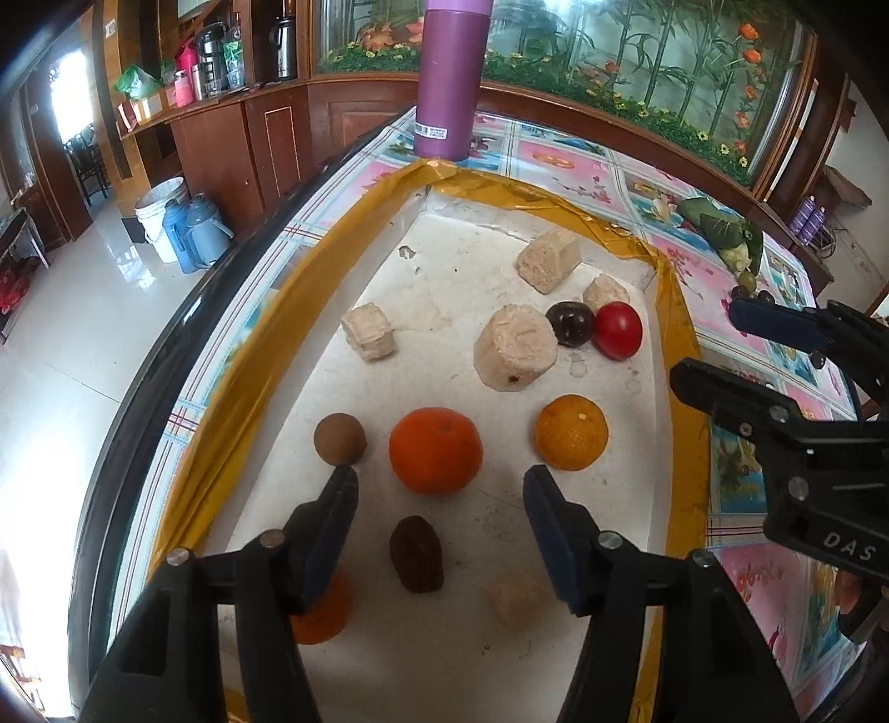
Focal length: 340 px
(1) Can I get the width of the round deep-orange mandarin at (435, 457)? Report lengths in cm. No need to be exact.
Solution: 4
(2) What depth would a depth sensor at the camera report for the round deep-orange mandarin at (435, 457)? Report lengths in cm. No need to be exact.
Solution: 12
